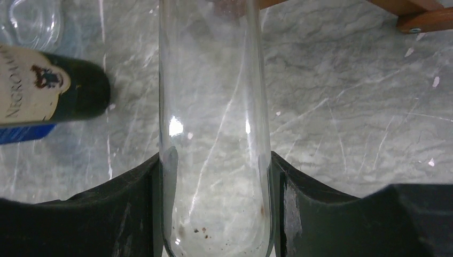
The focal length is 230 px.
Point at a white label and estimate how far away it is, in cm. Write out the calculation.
Position in the image: (35, 81)
Edges: (35, 51), (35, 121)
Apparent size = 121 − 51 = 70 px
Real size ≈ 6.4 cm
Depth = focal length × real size ÷ apparent size = 230 × 6.4 ÷ 70 = 21.0 cm
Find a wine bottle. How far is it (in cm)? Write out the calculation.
Position in the image: (55, 87)
Edges: (55, 55), (55, 122)
Apparent size = 122 − 55 = 67 px
Real size ≈ 6.7 cm
Depth = focal length × real size ÷ apparent size = 230 × 6.7 ÷ 67 = 23.0 cm
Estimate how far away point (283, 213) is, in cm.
10.7
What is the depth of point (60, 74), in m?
0.22
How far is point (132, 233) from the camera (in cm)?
8.6
